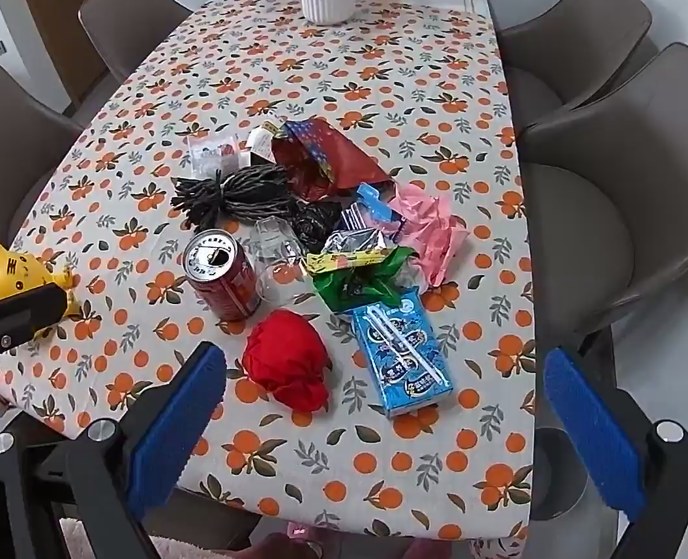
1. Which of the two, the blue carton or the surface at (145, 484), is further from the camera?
blue carton
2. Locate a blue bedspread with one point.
blue bedspread not visible
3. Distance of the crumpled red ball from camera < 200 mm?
nope
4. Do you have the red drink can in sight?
yep
